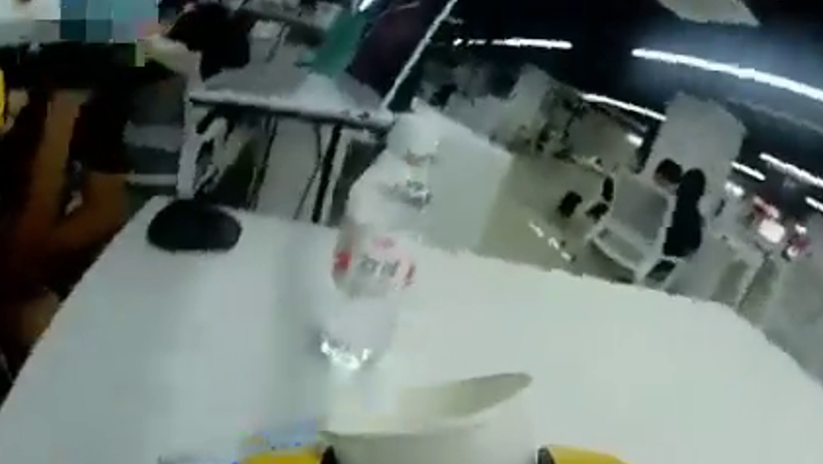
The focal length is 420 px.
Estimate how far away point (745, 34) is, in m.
2.463
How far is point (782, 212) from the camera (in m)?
2.544
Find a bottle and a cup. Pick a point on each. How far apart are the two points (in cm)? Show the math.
Bottle: pixel (376, 253), depth ≈ 25.9 cm
Cup: pixel (436, 463), depth ≈ 8.4 cm
Offset in the image plane ≈ 6.3 cm
Depth offset = 25.9 − 8.4 = 17.5 cm
Total distance = √(offset in the image plane² + depth offset²) = √(6.3² + 17.5²) = 18.6 cm
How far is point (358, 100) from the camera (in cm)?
58.0
